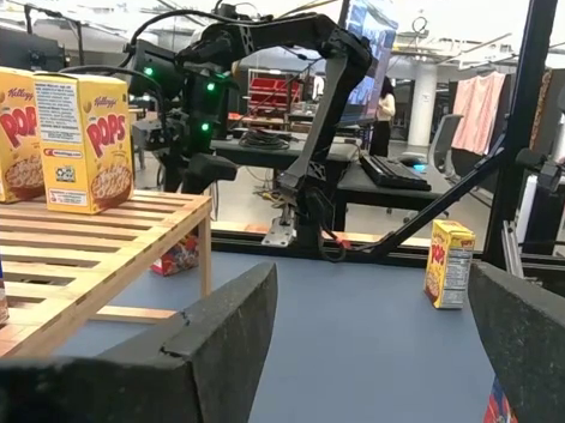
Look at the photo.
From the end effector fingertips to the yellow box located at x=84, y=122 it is 33.6 cm.
